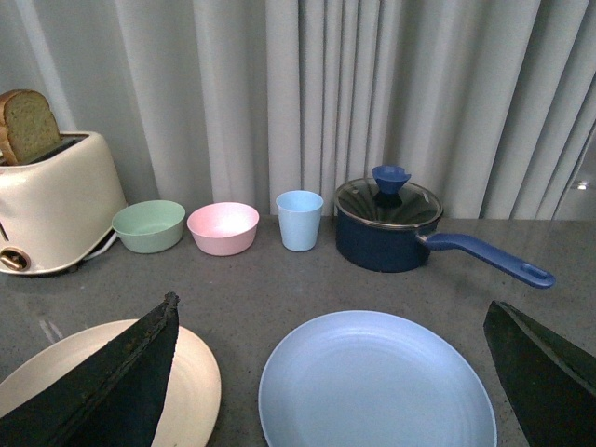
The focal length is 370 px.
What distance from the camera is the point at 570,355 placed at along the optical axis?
0.076 metres

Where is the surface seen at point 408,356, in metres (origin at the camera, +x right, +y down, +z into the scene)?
(0.127, 0.148, 0.425)

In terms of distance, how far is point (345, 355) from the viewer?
0.427 m

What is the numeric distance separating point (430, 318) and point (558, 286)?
225 millimetres

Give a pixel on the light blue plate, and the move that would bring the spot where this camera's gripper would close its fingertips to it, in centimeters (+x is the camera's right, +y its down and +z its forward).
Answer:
[372,382], offset (7.2, 14.3, 29.6)

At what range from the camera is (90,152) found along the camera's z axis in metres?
0.590

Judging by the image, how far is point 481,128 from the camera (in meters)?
0.646

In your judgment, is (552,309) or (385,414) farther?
(552,309)

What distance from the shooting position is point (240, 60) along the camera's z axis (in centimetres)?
59.7

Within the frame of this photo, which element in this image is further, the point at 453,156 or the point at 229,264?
the point at 453,156

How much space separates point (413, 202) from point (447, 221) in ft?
0.566

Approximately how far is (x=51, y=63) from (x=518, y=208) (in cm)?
87.6

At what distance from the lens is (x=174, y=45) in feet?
1.985

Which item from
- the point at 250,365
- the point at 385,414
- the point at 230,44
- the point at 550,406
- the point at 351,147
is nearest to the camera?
the point at 550,406

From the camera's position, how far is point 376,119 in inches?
24.81

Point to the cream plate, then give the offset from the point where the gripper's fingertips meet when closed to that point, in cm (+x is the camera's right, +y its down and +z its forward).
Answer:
[191,377], offset (-11.9, 13.3, 28.3)

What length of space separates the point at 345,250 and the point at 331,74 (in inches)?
11.00

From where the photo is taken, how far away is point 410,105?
25.65 inches

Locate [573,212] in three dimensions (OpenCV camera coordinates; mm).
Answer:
(551, -31, 736)
